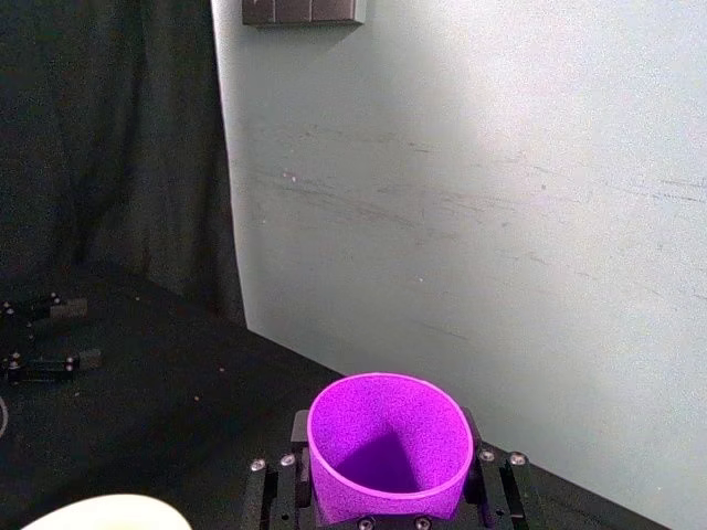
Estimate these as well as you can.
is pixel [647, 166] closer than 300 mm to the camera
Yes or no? no
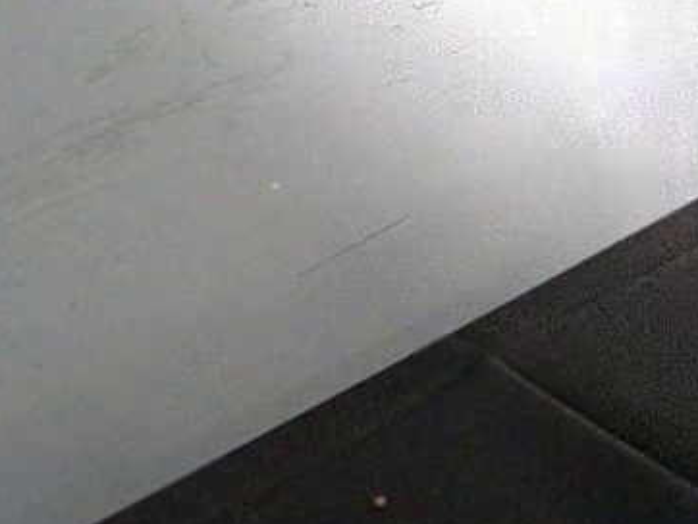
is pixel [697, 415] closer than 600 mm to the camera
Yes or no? yes
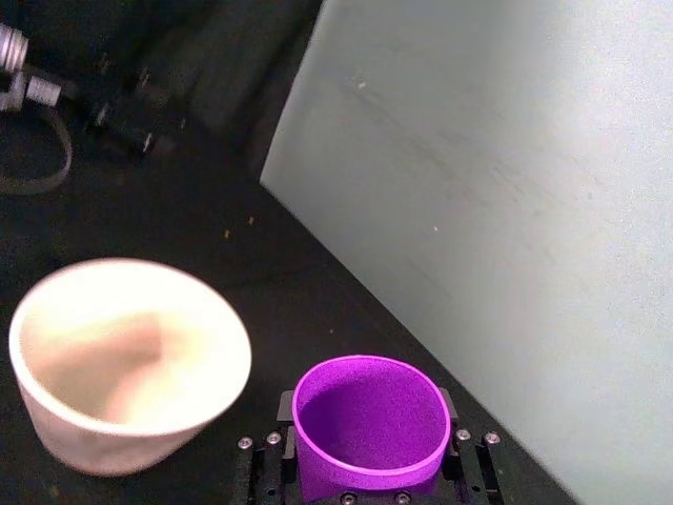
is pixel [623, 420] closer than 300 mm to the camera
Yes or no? no
